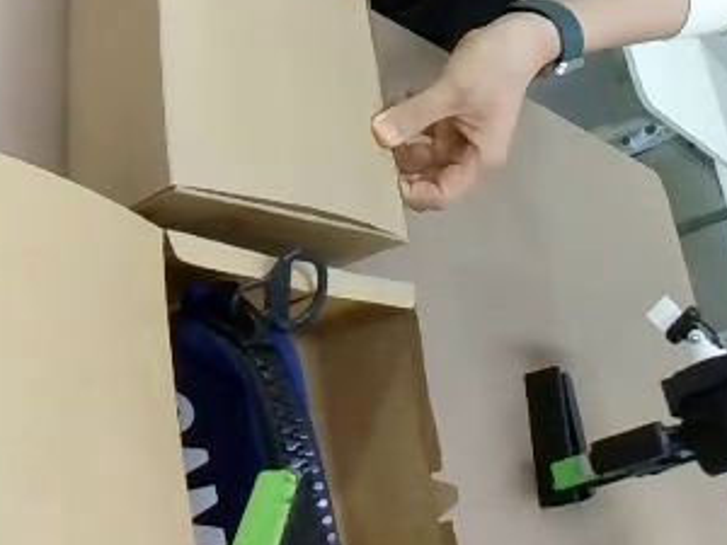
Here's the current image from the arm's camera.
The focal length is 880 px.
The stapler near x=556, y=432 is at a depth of 28.6 in.
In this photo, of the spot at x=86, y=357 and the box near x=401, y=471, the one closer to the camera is the spot at x=86, y=357.
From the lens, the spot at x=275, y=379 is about 15.6 in away.
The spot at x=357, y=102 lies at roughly 20.0 in from the camera.
